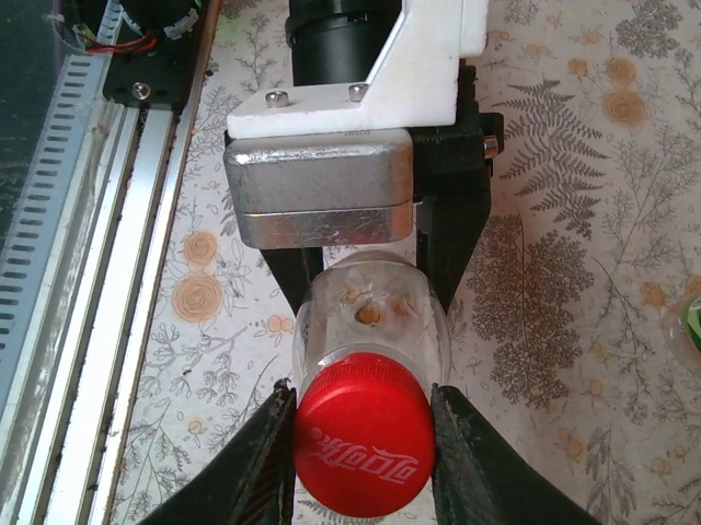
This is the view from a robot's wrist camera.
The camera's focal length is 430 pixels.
- What is the distance between the camera and the red cap at (364, 443)? Answer in a sentence.
- The picture puts the red cap at (364, 443) at a depth of 3.4 in.
- What is the distance between the camera and the short bottle at (372, 317)? Answer in a sentence.
- The picture puts the short bottle at (372, 317) at a depth of 4.7 in.
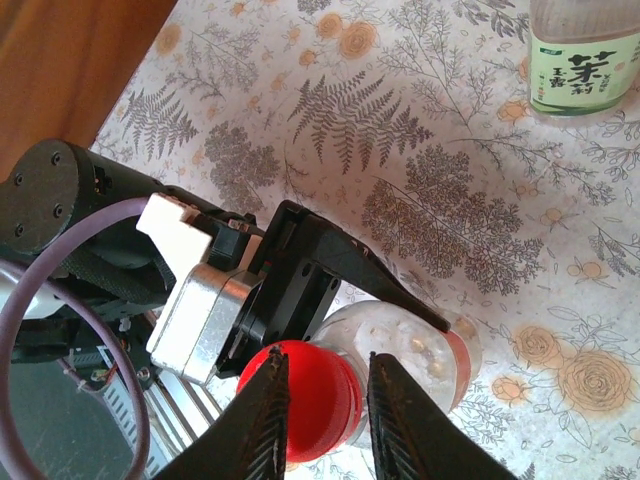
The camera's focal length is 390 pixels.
- What is the distance between the camera and the short bottle at (429, 350)? Answer in a sentence.
- The picture puts the short bottle at (429, 350) at a depth of 6.6 in.
- What is the distance between the camera and the red cap at (315, 399)? Answer in a sentence.
- The picture puts the red cap at (315, 399) at a depth of 3.9 in.
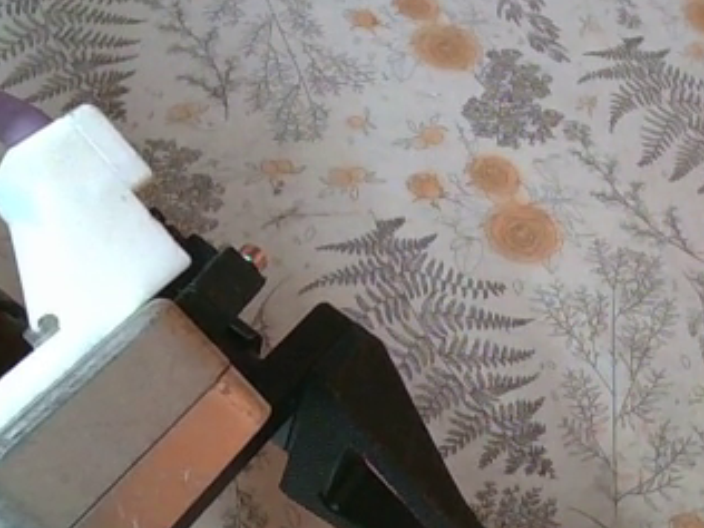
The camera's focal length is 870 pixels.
- What is the distance between the camera and the spot at (281, 152)? Answer in a sentence.
- The picture puts the spot at (281, 152) at a depth of 18.6 in.
- What is the distance between the camera and the spot at (248, 56)? Answer in a sentence.
- The picture puts the spot at (248, 56) at a depth of 20.4 in.
